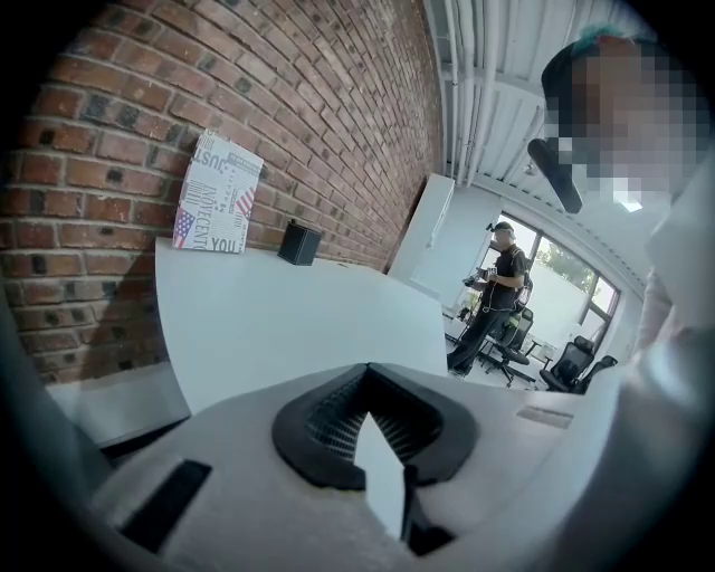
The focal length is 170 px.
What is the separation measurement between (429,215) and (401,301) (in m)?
1.33

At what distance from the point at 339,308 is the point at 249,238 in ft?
1.23

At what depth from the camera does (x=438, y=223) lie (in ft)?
5.75

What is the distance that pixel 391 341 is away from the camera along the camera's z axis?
0.33 metres

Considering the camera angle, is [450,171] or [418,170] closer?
[418,170]

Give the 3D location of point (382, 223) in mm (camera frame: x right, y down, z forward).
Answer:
(149, -473, 1291)

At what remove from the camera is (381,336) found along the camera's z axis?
32.7 centimetres

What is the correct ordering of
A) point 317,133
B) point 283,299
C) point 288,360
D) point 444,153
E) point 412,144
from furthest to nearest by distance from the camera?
point 444,153 > point 412,144 > point 317,133 > point 283,299 > point 288,360

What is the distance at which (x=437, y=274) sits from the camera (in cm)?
279.4

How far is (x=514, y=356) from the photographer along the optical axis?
5.873 ft

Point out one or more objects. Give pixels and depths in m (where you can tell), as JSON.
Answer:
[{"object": "white table", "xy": [303, 307], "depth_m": 0.300}, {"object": "person", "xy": [492, 296]}, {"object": "brick wall", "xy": [280, 102]}, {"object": "printed box", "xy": [215, 196]}, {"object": "small black box", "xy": [299, 242], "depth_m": 0.492}]

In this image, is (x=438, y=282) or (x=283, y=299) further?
(x=438, y=282)

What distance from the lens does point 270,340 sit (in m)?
0.19

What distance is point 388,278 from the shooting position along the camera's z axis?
3.805 feet

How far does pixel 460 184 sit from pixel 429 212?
5.249 ft

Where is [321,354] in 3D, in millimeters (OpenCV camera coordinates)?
(-56, 94, 207)

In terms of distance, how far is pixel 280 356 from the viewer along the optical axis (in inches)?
6.72

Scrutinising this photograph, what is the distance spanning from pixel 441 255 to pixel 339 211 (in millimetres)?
2460
